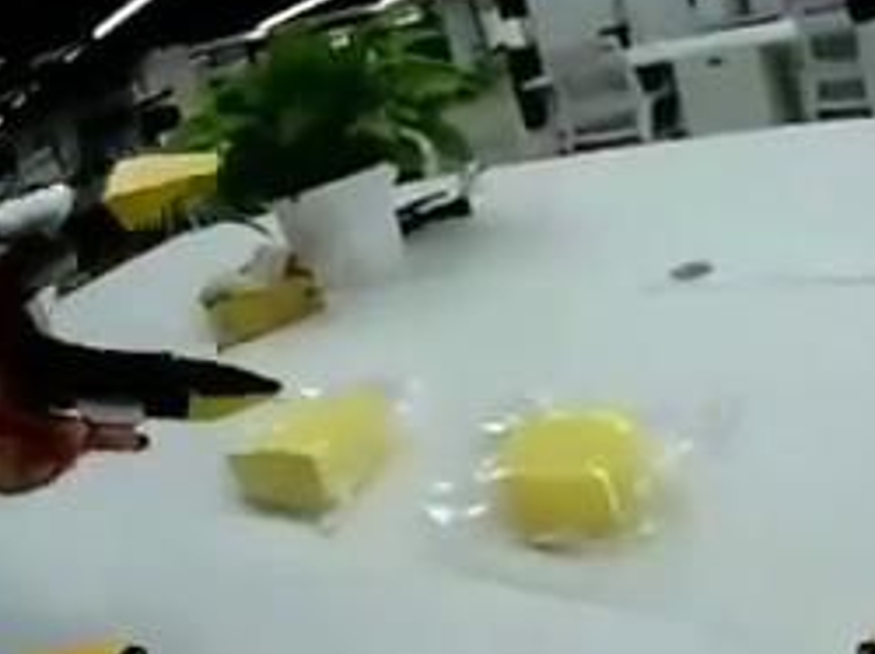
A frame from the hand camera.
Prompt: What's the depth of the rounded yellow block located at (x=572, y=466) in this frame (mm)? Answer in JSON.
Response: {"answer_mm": 338}

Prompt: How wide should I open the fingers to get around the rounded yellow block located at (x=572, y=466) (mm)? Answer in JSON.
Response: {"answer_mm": 76}

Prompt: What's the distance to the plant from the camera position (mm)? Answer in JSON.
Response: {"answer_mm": 803}

